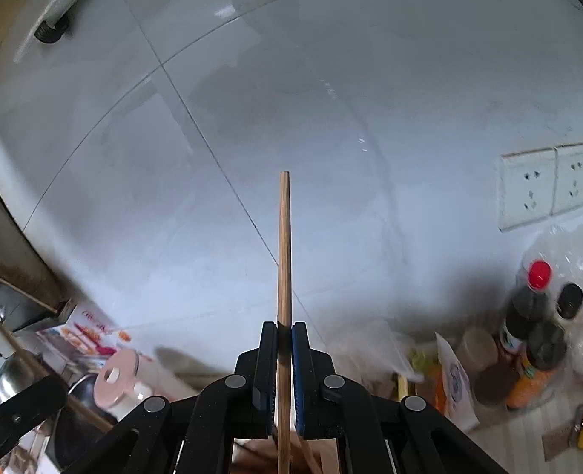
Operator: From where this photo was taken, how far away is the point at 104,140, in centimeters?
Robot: 18.8 cm
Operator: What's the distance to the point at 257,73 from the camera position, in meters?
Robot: 0.156 m
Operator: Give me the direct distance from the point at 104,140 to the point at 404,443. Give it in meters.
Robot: 0.291 m
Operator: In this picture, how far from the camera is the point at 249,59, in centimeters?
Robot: 15.0 cm
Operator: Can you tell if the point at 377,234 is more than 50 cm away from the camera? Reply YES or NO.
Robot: NO
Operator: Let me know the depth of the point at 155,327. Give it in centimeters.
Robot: 37.7 cm
